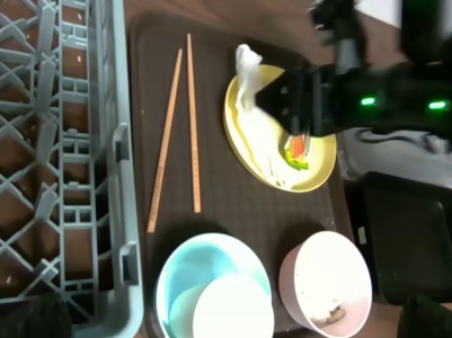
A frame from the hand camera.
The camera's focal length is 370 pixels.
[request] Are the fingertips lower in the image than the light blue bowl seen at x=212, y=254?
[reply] Yes.
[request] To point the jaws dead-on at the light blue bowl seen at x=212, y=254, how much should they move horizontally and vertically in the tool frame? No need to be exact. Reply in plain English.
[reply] The sideways and vertical offset from the gripper's axis to the light blue bowl seen at x=212, y=254 is 0.02 m to the left and 0.16 m down.
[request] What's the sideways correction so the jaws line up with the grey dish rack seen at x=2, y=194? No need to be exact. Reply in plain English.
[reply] Roughly 0.20 m to the left for the grey dish rack seen at x=2, y=194.
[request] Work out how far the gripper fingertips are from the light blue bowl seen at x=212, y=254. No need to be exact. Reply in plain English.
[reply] The fingertips are 0.28 m from the light blue bowl seen at x=212, y=254.
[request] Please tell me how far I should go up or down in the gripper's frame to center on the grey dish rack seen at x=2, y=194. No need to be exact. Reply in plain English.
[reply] The gripper's vertical error to the grey dish rack seen at x=2, y=194, expressed in its own frame, is 0.07 m down.
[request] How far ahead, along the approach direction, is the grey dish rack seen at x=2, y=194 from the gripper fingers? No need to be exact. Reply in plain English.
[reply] Still 0.21 m.
